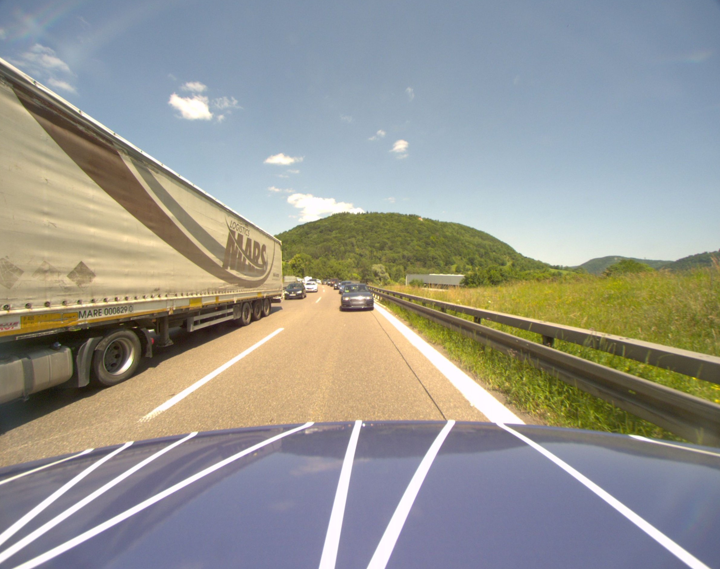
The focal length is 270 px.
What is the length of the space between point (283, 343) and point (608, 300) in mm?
12828

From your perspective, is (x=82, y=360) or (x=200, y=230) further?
(x=200, y=230)

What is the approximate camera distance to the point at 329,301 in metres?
21.5

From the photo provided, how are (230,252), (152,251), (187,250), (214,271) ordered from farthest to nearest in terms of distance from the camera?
(230,252), (214,271), (187,250), (152,251)

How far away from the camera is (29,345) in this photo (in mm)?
3191

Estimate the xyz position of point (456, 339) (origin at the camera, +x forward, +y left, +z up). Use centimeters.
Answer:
(613, -215, -122)

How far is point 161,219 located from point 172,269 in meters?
1.03

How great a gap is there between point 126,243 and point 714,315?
11237 mm

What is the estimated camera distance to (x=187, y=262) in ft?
21.0

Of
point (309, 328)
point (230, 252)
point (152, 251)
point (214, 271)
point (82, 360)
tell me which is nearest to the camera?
point (82, 360)

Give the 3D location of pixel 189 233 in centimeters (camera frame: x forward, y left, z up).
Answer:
(654, 406, 121)

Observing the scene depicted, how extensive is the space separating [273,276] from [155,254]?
844cm

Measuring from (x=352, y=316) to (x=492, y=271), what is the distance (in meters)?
75.1

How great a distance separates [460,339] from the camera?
17.3 ft

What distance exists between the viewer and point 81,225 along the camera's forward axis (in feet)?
12.7

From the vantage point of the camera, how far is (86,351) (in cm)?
391

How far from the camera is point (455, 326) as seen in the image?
5879 mm

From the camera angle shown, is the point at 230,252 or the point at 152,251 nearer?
the point at 152,251

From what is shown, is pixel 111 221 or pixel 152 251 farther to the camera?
pixel 152 251

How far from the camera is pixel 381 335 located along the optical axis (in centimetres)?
817

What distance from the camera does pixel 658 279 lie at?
10.4 metres

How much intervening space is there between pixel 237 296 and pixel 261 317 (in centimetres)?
351

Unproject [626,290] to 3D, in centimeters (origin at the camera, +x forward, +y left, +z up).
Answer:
(1110, -1078, -25)
